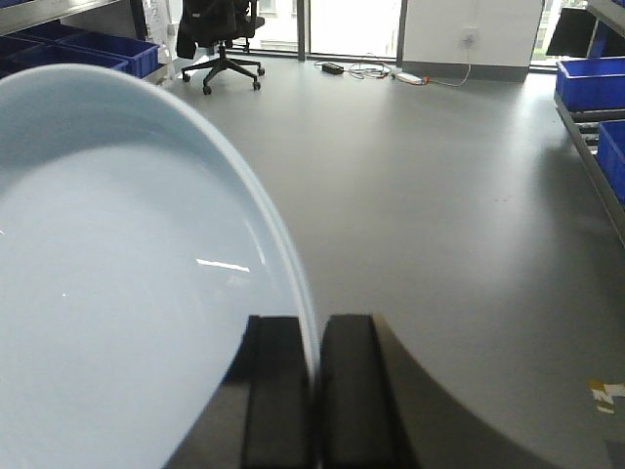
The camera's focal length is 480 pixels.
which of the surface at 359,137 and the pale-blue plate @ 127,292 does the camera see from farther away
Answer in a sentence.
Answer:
The surface at 359,137 sits farther back.
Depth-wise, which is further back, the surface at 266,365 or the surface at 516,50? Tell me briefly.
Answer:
The surface at 516,50.
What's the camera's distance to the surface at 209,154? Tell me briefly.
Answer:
Estimated at 0.14 metres.
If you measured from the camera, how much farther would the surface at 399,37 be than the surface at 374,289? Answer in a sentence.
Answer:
I'd say 2.25 metres.
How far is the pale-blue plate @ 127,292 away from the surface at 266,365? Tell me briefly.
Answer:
Best guess: 0.09 metres.
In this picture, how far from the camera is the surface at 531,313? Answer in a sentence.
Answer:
It's roughly 1.56 metres from the lens.
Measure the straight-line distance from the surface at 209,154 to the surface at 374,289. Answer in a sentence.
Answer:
It comes to 1.56 metres.
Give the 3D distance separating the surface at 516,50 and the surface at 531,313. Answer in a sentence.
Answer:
They're about 2.75 metres apart.
